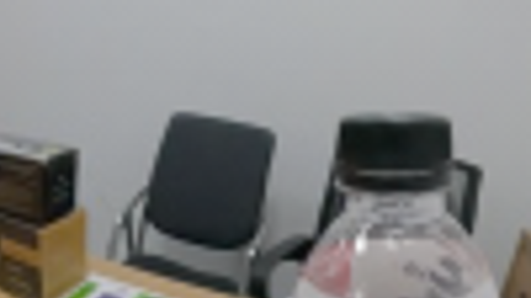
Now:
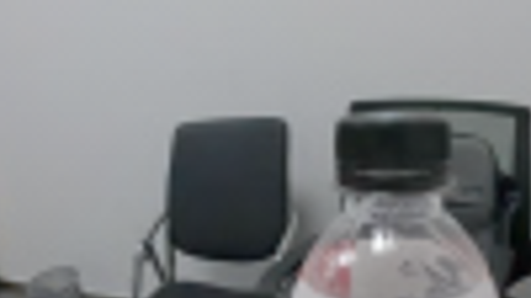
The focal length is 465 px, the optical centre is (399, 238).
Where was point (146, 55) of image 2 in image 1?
[150, 38]
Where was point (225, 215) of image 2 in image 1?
[205, 203]
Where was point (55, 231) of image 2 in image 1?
hidden
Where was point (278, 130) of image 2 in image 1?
[266, 139]
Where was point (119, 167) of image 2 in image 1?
[96, 135]
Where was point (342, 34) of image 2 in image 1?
[333, 69]
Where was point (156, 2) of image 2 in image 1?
out of view
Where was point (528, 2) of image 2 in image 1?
[493, 79]
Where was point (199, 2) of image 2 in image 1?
[214, 4]
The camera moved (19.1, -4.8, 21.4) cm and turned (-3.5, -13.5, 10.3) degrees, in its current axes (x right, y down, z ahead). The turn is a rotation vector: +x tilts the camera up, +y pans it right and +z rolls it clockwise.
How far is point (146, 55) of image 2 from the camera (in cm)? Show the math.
In image 1: (150, 38)
Lens distortion: too large to triangulate
Depth ≈ 135.4 cm
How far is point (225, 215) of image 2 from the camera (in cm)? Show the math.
In image 1: (205, 203)
Lens distortion: too large to triangulate
Depth ≈ 121.0 cm
